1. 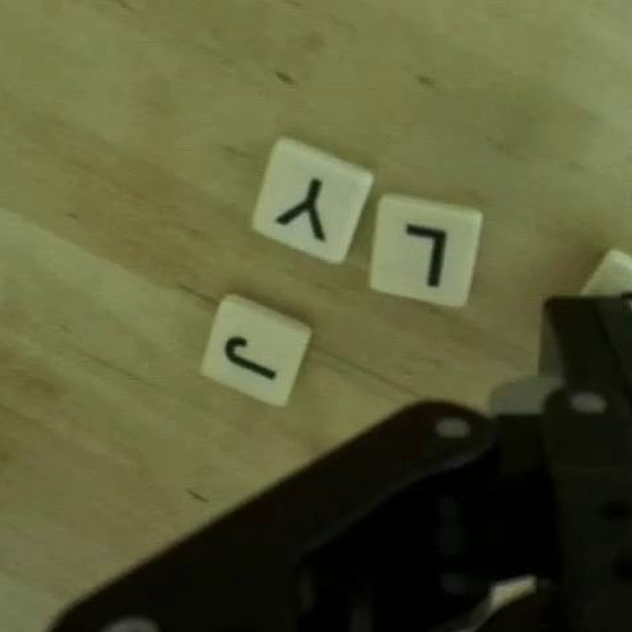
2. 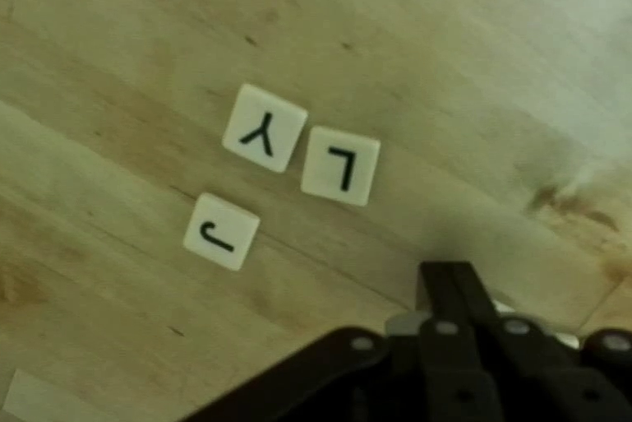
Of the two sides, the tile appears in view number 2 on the left.
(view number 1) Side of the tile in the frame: right.
